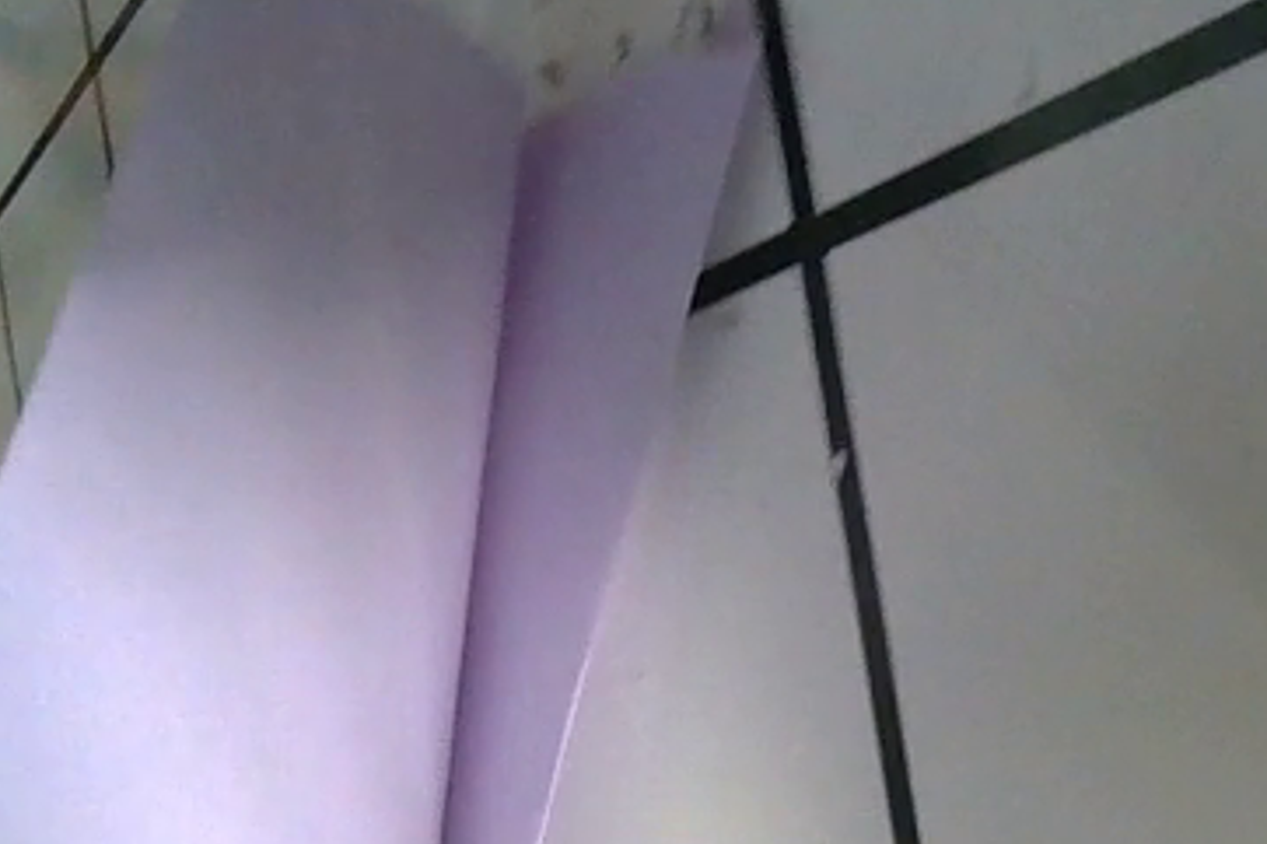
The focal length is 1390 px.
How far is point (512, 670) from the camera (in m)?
0.175
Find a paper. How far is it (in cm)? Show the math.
Pixel: (173, 814)
Edge pixels: (9, 457), (592, 622)
Apparent size = sqrt((592 - 9)^2 + (622 - 457)^2) = 606 px
Real size: about 6.5 cm
Depth = focal length * real size / apparent size = 1390 * 6.5 / 606 = 14.9 cm
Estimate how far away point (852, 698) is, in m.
0.139
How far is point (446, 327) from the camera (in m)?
0.156
